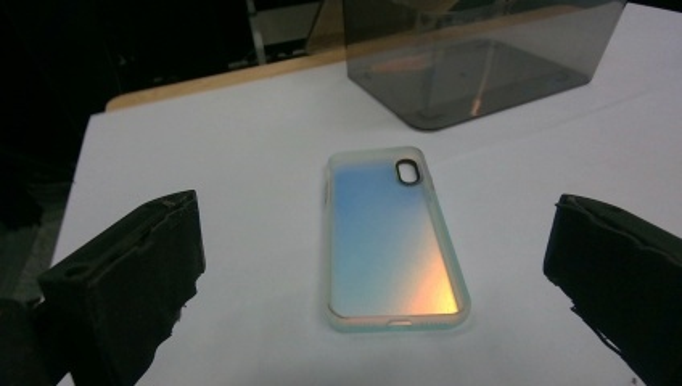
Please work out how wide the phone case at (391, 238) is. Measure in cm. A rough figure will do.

About 8 cm

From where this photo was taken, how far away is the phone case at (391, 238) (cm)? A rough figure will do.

About 22 cm

